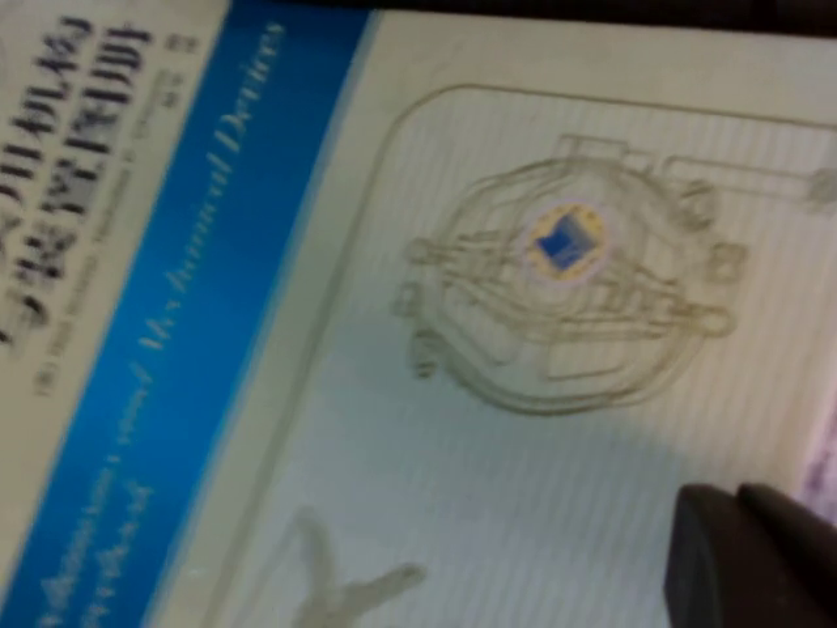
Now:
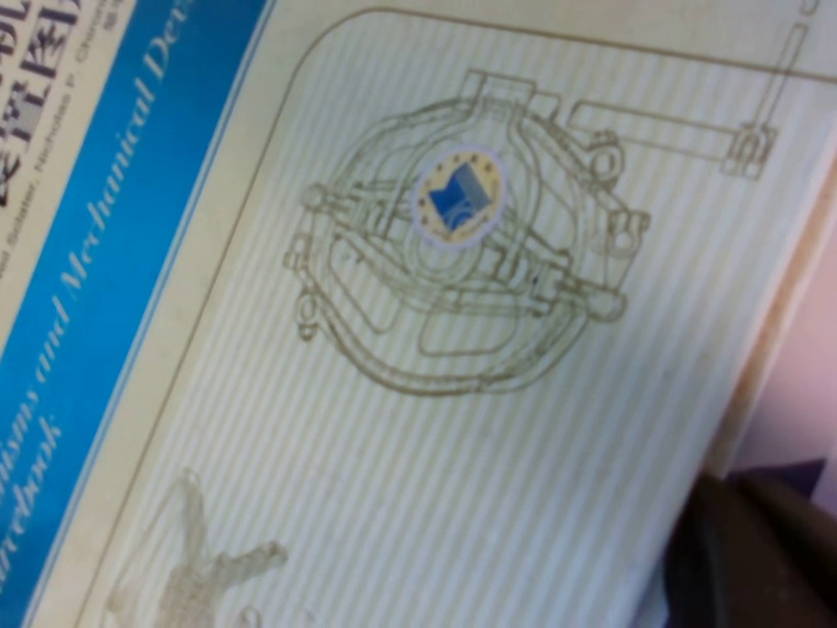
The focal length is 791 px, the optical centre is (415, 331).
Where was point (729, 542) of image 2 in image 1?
on the gripper
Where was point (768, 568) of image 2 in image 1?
on the gripper
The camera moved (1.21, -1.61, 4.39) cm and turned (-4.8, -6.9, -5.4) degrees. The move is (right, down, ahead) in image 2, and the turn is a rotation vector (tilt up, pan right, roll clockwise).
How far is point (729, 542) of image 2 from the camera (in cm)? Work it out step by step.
In image 1: it moves with the camera, so can't triangulate
Estimated depth ≈ 9.6 cm
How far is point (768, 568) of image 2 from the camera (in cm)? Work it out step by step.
In image 1: it moves with the camera, so can't triangulate
Estimated depth ≈ 9.0 cm
